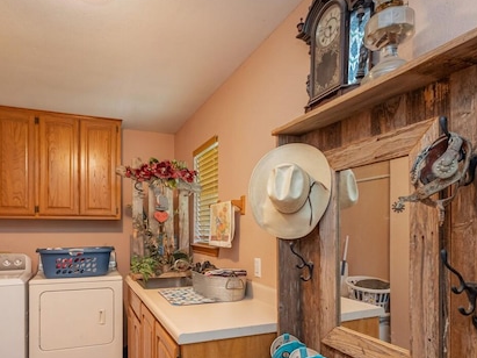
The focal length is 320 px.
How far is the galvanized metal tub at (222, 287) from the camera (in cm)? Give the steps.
Opposite edges: (192, 285), (247, 285)
Actual span ≈ 32.5 cm
Apparent span = 247 - 192 = 55 px
Distance = focal length * actual span / apparent span = 320 * 32.5 / 55 = 189.1 cm
